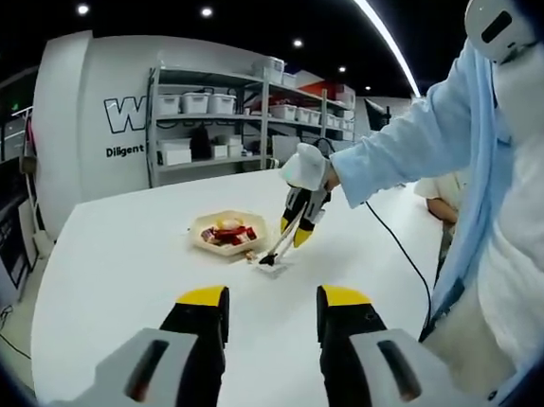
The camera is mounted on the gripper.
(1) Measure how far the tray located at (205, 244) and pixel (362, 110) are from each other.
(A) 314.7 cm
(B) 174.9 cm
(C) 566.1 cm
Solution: (C) 566.1 cm
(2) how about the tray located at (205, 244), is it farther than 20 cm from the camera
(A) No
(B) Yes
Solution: (B) Yes
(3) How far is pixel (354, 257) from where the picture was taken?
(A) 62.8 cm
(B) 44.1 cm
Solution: (B) 44.1 cm
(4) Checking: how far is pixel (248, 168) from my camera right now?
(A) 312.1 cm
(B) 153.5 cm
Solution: (A) 312.1 cm
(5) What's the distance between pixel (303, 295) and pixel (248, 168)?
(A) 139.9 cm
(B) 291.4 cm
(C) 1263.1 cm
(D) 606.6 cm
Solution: (B) 291.4 cm
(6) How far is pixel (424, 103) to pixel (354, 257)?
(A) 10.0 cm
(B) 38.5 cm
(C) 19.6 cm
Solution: (B) 38.5 cm
